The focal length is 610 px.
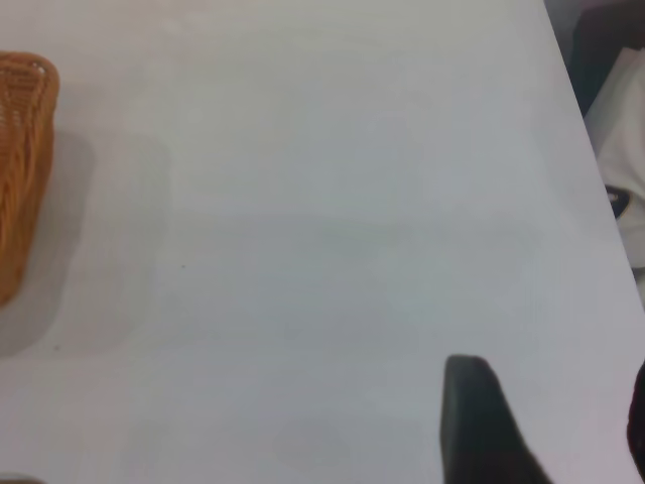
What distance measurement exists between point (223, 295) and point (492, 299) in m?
0.205

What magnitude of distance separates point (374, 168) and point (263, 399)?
0.725 feet

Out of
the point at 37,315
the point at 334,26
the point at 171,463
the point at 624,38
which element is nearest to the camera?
the point at 171,463

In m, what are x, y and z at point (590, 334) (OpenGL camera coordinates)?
(0.205, -0.066, -0.464)

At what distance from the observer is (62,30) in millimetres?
587

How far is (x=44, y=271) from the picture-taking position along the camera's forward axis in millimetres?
459

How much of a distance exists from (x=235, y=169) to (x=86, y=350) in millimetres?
187

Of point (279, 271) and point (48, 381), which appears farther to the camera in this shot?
point (279, 271)

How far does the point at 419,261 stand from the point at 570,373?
0.444ft

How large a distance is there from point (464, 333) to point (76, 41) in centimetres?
44.0

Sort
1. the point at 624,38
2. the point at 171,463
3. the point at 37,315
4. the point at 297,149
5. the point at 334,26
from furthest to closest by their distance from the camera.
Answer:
the point at 624,38, the point at 334,26, the point at 297,149, the point at 37,315, the point at 171,463

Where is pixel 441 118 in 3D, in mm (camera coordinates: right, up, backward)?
(114, 118, -564)

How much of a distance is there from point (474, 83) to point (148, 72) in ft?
1.003

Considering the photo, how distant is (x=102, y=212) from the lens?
488 mm

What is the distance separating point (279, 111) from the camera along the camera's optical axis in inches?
21.86

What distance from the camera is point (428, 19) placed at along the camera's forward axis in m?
0.631

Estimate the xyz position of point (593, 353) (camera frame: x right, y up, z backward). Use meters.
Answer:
(0.203, -0.079, -0.456)

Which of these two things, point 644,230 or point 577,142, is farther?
point 644,230

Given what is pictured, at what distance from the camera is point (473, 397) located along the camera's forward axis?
105mm

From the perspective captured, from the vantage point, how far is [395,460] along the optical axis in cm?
40.7

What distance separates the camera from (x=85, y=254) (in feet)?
1.536

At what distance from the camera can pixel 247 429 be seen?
41.1 centimetres

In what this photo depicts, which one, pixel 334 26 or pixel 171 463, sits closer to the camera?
pixel 171 463
